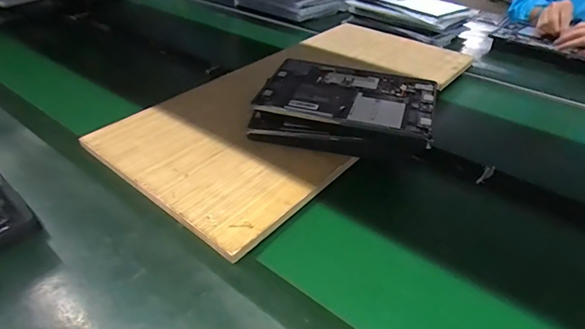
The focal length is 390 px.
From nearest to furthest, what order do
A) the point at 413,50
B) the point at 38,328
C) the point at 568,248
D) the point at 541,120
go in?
the point at 38,328
the point at 568,248
the point at 541,120
the point at 413,50

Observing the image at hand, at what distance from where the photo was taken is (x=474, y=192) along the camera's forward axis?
0.551m

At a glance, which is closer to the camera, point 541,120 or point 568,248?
point 568,248

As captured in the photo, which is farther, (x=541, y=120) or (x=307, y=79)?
(x=541, y=120)

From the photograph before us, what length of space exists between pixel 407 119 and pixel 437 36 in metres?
0.483

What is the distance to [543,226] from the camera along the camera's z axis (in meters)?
0.540

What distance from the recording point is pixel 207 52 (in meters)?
1.141

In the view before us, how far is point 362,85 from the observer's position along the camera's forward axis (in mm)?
614

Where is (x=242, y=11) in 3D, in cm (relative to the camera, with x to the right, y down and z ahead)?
(-15.3, -46.5, 118.9)

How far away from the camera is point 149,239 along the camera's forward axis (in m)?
0.467

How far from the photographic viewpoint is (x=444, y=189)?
56.5 cm

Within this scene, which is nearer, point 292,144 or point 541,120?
point 292,144

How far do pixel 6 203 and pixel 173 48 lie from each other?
0.695m

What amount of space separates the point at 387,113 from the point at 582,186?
1.889ft

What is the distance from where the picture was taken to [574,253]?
53.0 cm

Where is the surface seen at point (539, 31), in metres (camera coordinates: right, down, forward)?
(0.581, -0.313, 0.918)

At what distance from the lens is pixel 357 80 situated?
624 millimetres

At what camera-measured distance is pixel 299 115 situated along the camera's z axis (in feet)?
1.807

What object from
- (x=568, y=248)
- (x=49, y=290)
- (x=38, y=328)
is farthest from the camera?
(x=568, y=248)

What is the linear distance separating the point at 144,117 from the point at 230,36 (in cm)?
57.0

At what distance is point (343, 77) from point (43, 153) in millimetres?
493

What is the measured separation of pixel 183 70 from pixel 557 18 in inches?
39.05

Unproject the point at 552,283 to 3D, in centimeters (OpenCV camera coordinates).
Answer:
(36.0, 16.5, 54.1)
